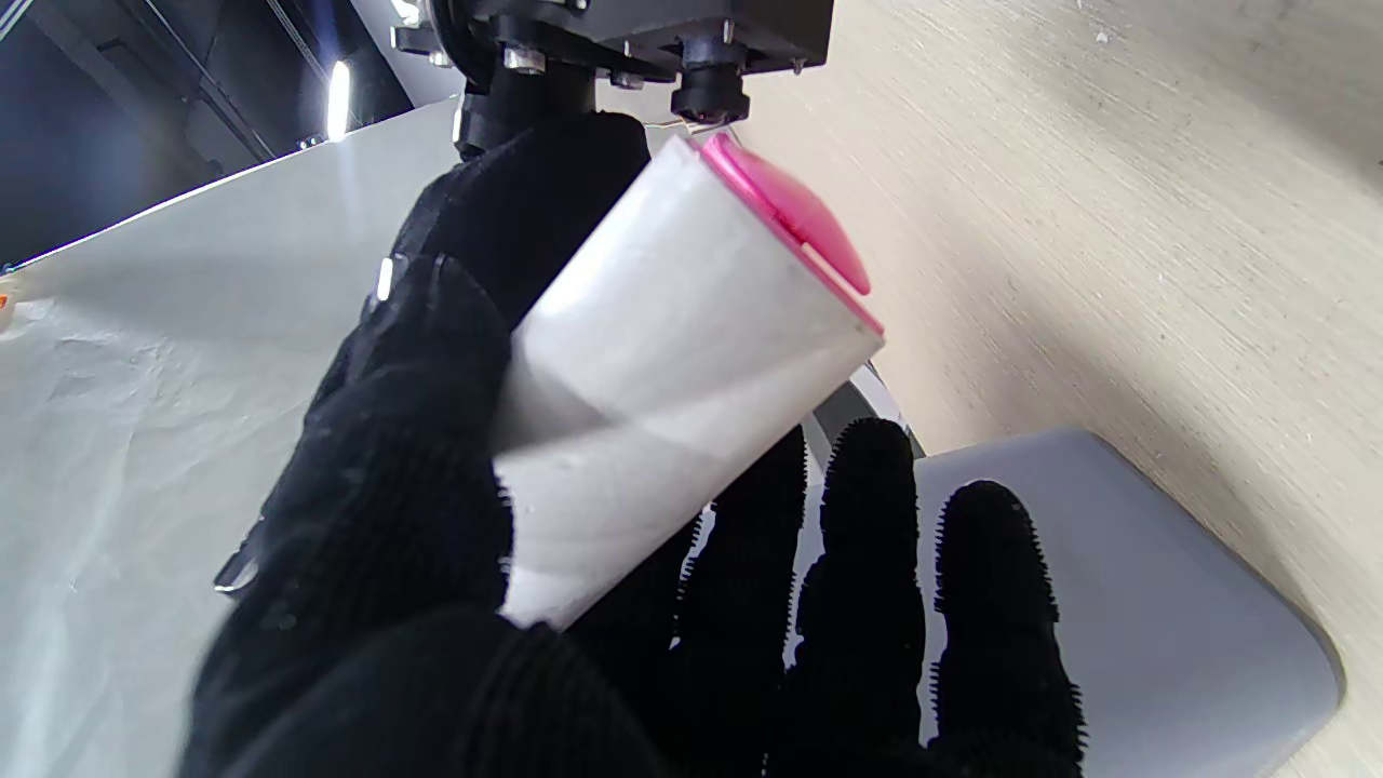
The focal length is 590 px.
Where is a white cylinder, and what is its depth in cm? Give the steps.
Location: (688, 338)
Edges: (534, 308), (718, 491)
Span in the image = √((718 − 534)² + (491 − 308)²) = 260 px
Real span ≈ 4.6 cm
Depth = focal length × real span / span in the image = 590 × 4.6 / 260 = 10.4 cm
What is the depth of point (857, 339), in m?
0.097
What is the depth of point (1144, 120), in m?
0.207
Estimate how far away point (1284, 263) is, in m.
0.176
